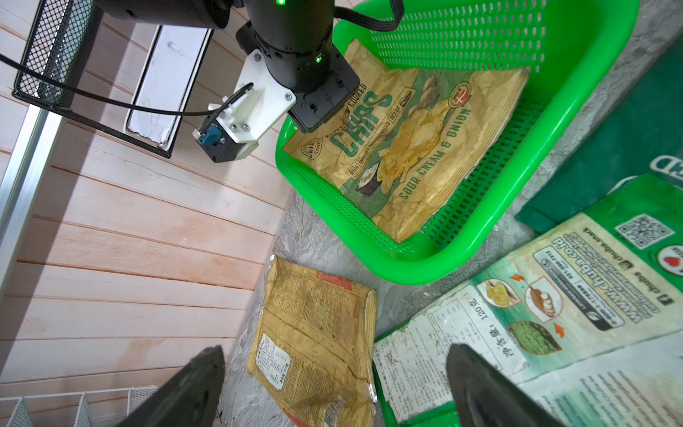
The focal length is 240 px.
State the distance between the gripper fingertips and the green basket seen at (560, 37).
A: 495 mm
B: 876 mm
C: 279 mm
C
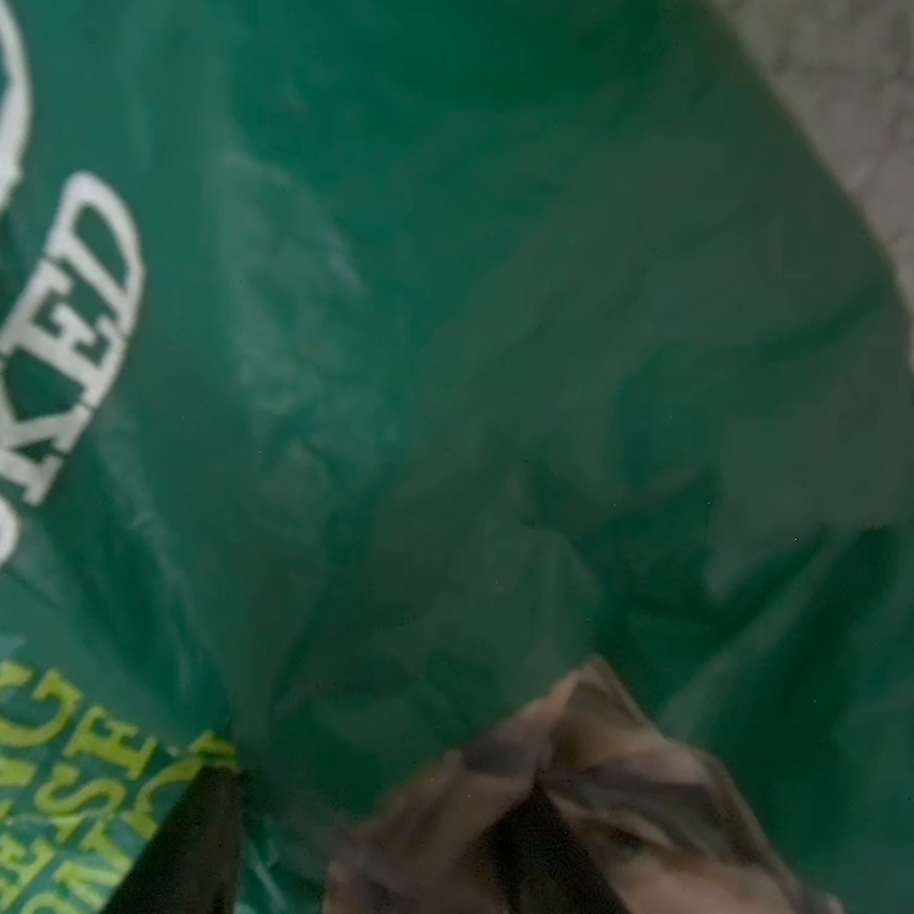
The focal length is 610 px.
State the distance between the gripper fingertips and the dark green bag seen at (206, 332).
A: 152 mm
B: 323 mm
C: 71 mm
C
